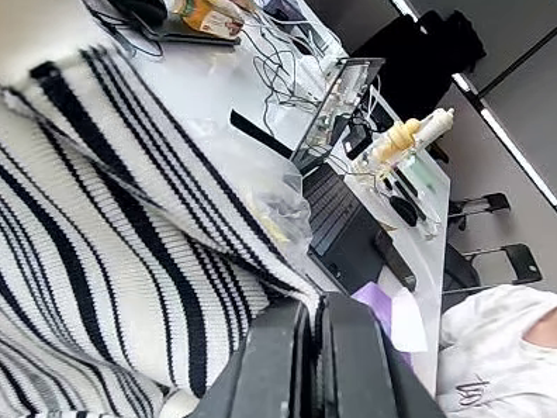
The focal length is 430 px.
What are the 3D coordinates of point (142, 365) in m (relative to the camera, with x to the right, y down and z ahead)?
(-0.037, 0.043, 0.116)

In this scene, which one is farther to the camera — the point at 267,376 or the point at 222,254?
the point at 222,254

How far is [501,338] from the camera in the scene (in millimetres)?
728

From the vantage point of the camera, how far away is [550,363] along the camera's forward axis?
64.2 cm

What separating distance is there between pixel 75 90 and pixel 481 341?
2.719 feet

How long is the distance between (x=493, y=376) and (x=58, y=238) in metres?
0.765

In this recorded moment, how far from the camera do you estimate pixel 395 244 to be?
902 mm

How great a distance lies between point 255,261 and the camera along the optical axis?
0.314ft

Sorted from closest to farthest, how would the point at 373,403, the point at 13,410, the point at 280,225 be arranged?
the point at 373,403
the point at 13,410
the point at 280,225

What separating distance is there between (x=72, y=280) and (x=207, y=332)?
0.039 m

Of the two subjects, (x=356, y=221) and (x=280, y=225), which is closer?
(x=280, y=225)

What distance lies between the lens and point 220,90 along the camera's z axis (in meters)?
0.796

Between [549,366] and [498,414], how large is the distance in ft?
0.387

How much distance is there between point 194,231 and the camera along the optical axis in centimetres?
9.5

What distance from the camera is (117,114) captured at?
0.086m

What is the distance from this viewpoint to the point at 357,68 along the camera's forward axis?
710mm

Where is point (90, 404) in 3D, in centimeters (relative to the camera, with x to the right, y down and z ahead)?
(-6.1, 6.4, 13.8)
